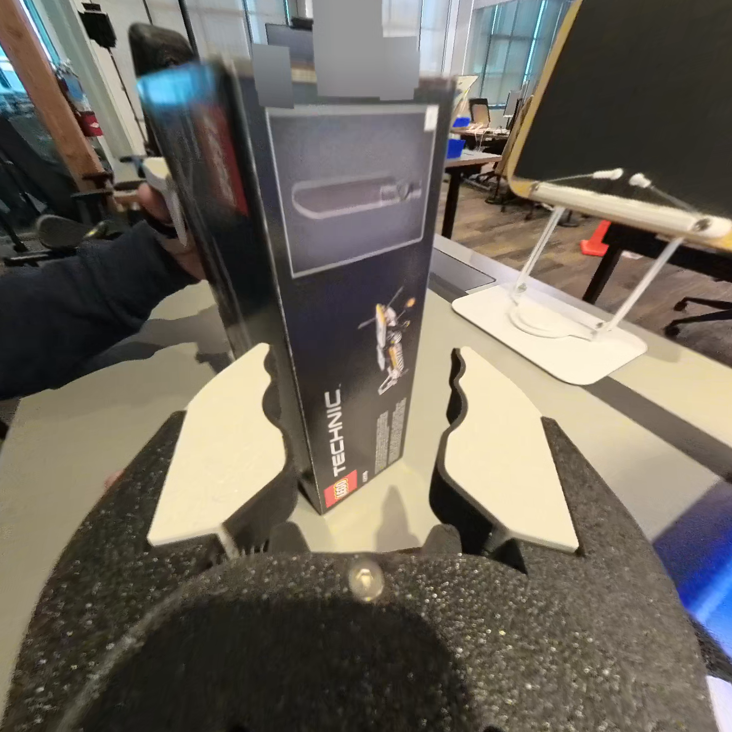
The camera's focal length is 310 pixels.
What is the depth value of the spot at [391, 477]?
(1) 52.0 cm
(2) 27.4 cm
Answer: 2
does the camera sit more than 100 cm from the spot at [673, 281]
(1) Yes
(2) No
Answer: 1
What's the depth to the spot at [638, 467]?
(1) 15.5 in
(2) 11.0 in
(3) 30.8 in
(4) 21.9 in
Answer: 2
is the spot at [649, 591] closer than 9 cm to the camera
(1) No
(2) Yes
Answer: 2
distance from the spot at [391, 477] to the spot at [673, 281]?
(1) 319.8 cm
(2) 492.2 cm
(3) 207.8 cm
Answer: 1
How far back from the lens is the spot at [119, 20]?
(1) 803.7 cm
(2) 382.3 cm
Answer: 2
